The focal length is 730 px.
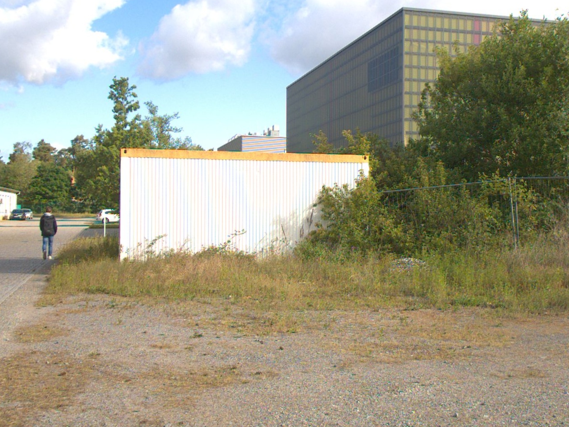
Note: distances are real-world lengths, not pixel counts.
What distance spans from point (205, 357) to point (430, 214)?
11.3m

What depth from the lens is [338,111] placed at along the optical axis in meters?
43.3

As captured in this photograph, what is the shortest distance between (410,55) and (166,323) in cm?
2662

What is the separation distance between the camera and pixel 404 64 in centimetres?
3351

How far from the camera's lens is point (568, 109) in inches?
692

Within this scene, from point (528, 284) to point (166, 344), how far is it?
704 cm

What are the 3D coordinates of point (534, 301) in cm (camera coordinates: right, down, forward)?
(387, 130, 1110)

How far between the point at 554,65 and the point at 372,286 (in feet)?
32.1

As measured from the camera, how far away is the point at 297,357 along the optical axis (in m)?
7.47

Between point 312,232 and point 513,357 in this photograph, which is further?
point 312,232

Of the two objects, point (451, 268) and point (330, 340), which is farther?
point (451, 268)

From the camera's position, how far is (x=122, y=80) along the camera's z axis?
7113 cm

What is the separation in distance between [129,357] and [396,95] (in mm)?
28583

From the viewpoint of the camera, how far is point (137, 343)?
8.17m

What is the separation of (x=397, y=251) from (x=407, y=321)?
8.05 meters

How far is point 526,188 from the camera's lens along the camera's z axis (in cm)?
1887

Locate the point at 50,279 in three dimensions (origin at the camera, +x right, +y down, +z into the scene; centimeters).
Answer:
(-511, 136, 1605)

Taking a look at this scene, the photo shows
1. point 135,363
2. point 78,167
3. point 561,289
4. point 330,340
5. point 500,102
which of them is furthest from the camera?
point 78,167

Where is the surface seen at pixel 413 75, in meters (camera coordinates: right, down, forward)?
(6.06, -6.15, 33.66)

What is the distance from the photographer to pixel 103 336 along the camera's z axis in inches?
342

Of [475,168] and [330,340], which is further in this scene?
[475,168]

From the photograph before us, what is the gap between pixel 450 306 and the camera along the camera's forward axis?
1093 centimetres

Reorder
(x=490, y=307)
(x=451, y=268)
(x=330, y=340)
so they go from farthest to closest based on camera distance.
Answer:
(x=451, y=268) → (x=490, y=307) → (x=330, y=340)
